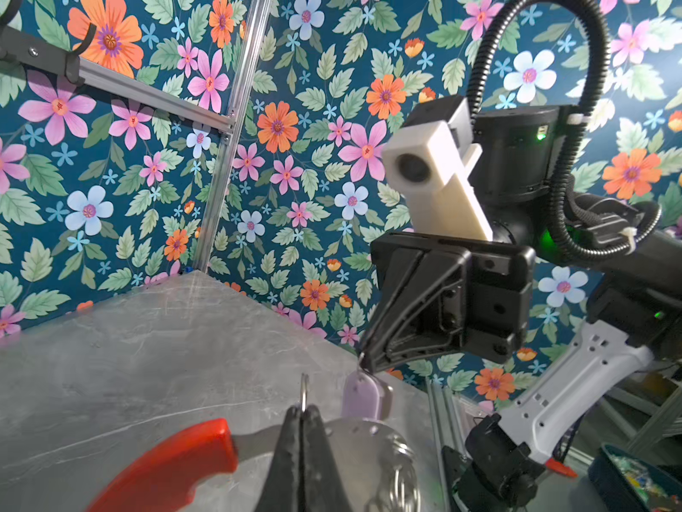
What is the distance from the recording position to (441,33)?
2.139 ft

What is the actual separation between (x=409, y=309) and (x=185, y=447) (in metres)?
0.126

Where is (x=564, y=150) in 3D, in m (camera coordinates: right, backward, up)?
(0.159, -0.230, 0.071)

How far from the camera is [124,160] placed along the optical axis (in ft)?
1.653

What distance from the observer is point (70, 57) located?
33.3cm

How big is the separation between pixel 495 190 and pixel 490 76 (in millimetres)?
553

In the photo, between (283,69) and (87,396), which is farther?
(283,69)

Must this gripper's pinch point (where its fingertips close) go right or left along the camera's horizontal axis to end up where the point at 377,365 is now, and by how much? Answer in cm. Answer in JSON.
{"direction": "right", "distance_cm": 3.3}

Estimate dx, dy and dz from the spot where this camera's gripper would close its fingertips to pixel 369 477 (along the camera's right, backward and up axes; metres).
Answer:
(0.023, -0.013, -0.024)

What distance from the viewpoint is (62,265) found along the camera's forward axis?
1.480 ft

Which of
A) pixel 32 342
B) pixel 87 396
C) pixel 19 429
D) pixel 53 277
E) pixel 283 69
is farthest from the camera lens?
pixel 283 69

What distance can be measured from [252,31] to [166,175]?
0.404m

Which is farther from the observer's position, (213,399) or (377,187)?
(377,187)

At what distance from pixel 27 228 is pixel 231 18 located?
1.912 feet

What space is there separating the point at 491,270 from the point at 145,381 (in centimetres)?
50.6

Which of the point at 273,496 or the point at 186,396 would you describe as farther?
the point at 186,396

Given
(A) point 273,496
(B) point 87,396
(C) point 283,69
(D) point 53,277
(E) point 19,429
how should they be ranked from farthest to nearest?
1. (C) point 283,69
2. (D) point 53,277
3. (B) point 87,396
4. (E) point 19,429
5. (A) point 273,496

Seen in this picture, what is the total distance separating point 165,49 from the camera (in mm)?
501

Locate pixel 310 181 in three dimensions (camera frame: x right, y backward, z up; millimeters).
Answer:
(-89, -763, 187)

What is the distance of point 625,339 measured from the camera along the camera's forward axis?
16.03 inches

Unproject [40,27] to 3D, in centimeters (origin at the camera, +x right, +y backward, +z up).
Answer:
(-38.7, -32.3, 27.7)

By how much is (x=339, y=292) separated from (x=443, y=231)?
613mm

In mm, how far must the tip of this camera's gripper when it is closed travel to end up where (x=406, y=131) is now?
147

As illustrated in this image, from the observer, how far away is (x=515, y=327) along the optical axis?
0.618ft

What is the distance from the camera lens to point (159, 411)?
394 mm

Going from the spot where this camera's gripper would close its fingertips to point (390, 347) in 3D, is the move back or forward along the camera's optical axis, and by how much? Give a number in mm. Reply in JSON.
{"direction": "forward", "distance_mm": 82}

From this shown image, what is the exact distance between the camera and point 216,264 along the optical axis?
2.828 feet
